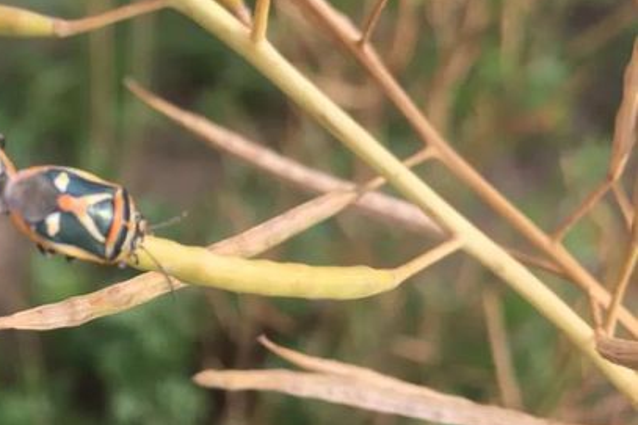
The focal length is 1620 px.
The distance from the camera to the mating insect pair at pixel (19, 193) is 10.5 cm.
